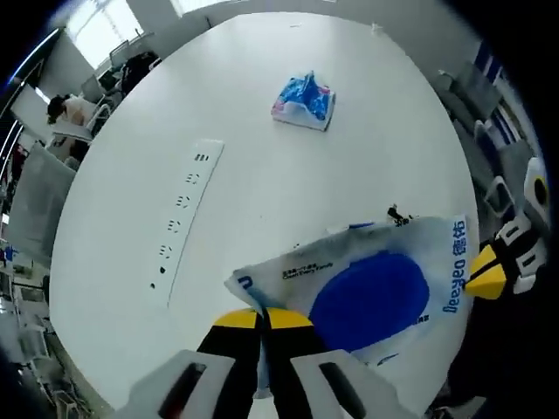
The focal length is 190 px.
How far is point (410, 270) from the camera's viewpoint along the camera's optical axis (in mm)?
103

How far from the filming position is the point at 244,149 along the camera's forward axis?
0.301 meters

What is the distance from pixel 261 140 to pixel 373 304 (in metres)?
0.291

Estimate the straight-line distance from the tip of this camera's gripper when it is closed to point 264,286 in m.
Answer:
0.017

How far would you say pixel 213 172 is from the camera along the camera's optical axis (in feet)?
0.974

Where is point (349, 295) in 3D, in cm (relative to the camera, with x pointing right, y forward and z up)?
(5.3, 10.9, -5.0)

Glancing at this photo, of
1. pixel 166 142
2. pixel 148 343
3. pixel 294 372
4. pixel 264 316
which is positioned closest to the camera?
pixel 294 372

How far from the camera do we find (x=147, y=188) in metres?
0.312

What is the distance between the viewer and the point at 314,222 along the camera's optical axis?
253mm

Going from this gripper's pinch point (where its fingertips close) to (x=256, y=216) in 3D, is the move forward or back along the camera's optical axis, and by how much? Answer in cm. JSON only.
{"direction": "forward", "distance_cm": 14.2}

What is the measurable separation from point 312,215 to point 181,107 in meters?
0.419

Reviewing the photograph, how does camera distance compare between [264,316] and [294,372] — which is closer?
[294,372]

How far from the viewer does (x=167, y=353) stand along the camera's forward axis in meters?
0.223

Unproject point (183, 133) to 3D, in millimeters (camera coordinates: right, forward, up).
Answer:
(-186, 338, 188)

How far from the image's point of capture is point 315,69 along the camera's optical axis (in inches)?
14.05

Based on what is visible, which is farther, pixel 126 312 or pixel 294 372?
pixel 126 312

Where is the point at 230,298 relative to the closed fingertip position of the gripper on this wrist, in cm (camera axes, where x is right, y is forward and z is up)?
(-5.4, 11.5, -5.8)

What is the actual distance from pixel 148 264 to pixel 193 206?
0.441ft

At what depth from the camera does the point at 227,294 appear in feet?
0.793

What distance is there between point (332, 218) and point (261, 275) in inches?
6.78

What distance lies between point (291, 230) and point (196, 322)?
0.653ft

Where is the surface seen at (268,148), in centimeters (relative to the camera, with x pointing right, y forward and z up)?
(-0.3, 29.5, 12.1)

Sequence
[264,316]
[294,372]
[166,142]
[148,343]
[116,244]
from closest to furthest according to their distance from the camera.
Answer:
[294,372]
[264,316]
[148,343]
[116,244]
[166,142]

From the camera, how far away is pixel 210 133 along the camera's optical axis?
325mm

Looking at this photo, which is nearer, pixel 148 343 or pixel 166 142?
pixel 148 343

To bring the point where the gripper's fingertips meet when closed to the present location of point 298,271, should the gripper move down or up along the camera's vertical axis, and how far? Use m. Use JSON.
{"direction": "up", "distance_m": 0.020}

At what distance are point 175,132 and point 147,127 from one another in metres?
0.137
